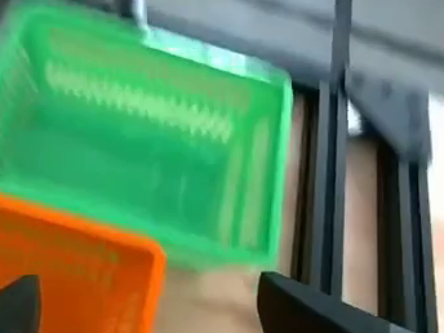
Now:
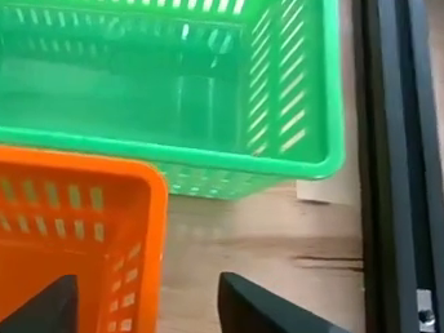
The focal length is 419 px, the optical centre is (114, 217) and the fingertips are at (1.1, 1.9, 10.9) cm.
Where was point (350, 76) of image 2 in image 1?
[293, 194]
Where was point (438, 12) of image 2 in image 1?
[354, 155]
